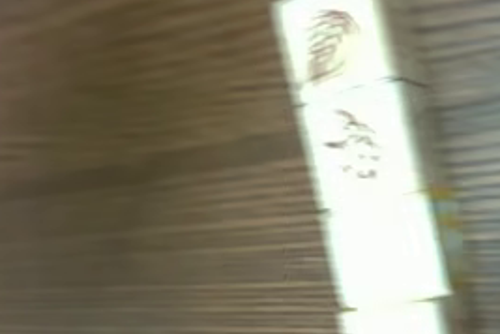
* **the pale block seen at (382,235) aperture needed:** 0.03 m
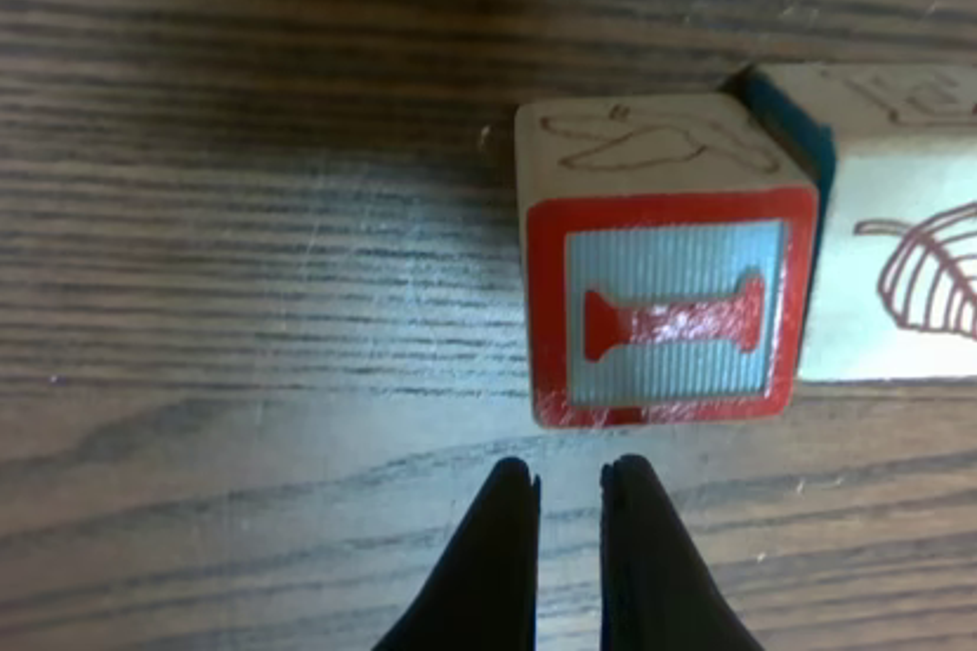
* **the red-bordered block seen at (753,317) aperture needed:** 0.03 m
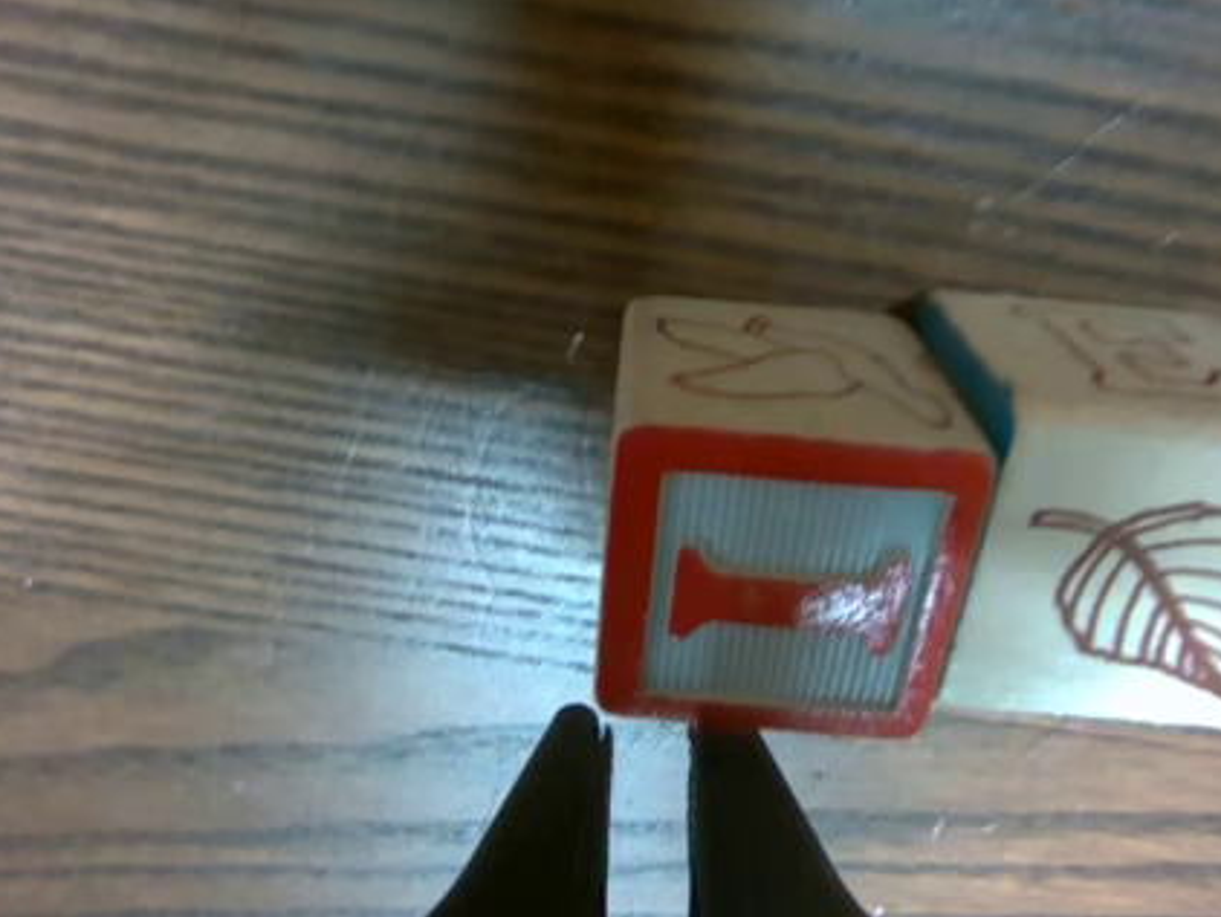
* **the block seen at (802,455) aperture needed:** 0.03 m
